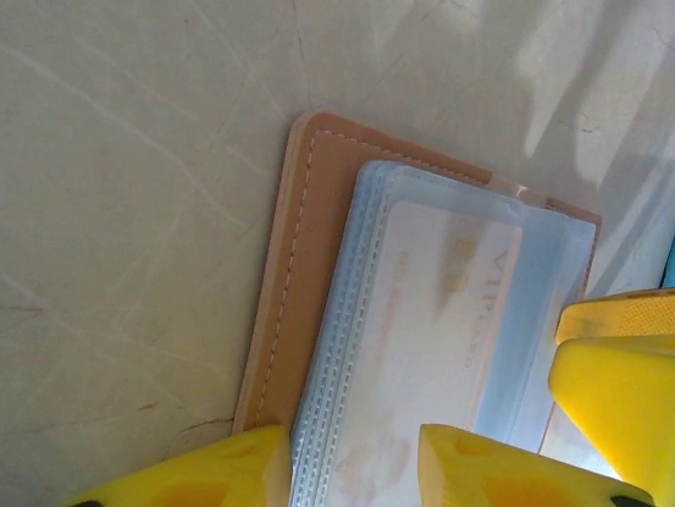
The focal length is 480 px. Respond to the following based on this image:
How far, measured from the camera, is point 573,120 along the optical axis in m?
0.156

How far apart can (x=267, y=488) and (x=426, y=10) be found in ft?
0.303

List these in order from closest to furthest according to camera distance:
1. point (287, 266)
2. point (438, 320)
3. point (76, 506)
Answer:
point (76, 506), point (287, 266), point (438, 320)

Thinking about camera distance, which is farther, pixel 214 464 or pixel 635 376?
pixel 635 376

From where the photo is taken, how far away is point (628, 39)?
17.1cm

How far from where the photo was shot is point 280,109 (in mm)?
79

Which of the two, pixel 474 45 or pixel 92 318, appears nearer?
pixel 92 318

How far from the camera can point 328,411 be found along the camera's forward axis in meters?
0.090

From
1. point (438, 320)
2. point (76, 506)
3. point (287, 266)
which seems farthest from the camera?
point (438, 320)

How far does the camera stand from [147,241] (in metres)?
0.069

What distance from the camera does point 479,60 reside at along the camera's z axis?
11.3 centimetres

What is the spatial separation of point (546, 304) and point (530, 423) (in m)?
0.051

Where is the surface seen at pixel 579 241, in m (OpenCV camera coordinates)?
(0.088, -0.004, 0.171)

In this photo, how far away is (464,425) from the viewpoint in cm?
12.9

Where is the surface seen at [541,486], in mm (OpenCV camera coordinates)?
(30, 34, 67)

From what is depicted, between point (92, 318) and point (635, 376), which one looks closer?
point (92, 318)

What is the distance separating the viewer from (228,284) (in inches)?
3.14

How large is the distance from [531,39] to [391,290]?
83 mm

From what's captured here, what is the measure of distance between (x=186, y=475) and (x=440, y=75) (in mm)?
91

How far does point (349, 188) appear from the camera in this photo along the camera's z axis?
8.8cm

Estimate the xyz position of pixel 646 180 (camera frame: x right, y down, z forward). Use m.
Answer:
(0.149, -0.035, 0.227)

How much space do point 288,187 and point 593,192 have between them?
14.9 cm

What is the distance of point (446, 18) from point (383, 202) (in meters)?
0.045
